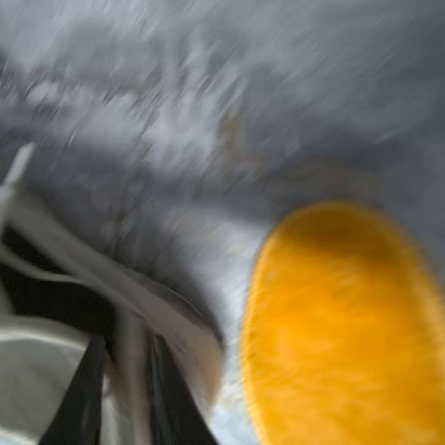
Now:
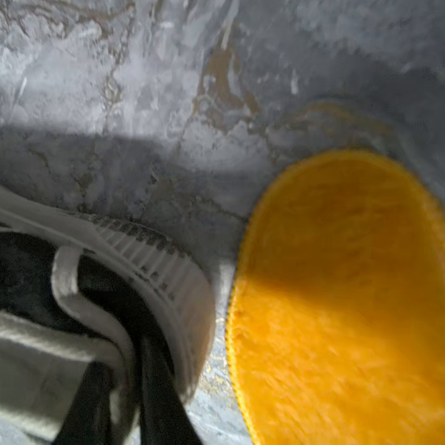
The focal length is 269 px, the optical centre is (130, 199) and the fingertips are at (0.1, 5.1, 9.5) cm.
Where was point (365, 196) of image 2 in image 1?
[354, 240]
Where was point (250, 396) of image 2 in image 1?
[264, 410]
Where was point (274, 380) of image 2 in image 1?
[284, 397]
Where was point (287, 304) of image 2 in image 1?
[292, 329]
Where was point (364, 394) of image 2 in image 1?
[363, 415]
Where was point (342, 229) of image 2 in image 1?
[336, 268]
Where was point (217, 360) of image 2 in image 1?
[234, 376]
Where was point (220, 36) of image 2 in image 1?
[229, 108]
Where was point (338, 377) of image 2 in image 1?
[339, 398]
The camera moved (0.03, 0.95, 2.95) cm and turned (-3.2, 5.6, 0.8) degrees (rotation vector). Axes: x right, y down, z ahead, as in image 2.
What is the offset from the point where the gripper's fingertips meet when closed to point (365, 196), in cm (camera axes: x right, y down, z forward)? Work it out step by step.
Match in image 1: (354, 240)
Lens distortion: small
With the camera's turn undone = (354, 240) rotated by (3.2, -5.6, -0.8) degrees = (312, 220)
Shift in x = 312 - 365 = -53 px
Pixels from centre = 312 - 130 = 182 px
Depth = (focal length * move right - pixels from centre * move ahead) / shift = (269 * 0.03 - 182 * 2.95) / (-53) = (8.07 - 536.9) / (-53) = -528.83 / (-53) = 10.0 cm
Right of the camera = (x - centre x) * depth / focal length = (365 - 130) * 10.0 / 269 = 8.7 cm
Down from the camera = (y - centre y) * depth / focal length = (196 - 199) * 10.0 / 269 = -0.1 cm
From the fingertips = (right, down, depth) - fingertips = (8.7, -0.1, 10.0) - (0.1, 5.1, 9.5) = (8.6, -5.2, 0.5) cm
Between the fingers? no
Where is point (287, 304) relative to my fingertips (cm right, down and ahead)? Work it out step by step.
Match in image 1: (292, 329)
Lens distortion: small
With the camera's turn undone = (292, 329) rotated by (3.2, -5.6, -0.8) degrees = (256, 303)
Shift in x = 256 - 287 = -31 px
Pixels from centre = 256 - 130 = 126 px
Depth = (focal length * move right - pixels from centre * move ahead) / shift = (269 * 0.03 - 126 * 2.95) / (-31) = (8.07 - 371.7) / (-31) = -363.63 / (-31) = 11.7 cm
Right of the camera ≈ 6.9 cm
Down from the camera ≈ 4.2 cm
From the fingertips = (right, down, depth) - fingertips = (6.9, 4.2, 11.7) - (0.1, 5.1, 9.5) = (6.8, -0.9, 2.2) cm
Between the fingers? no
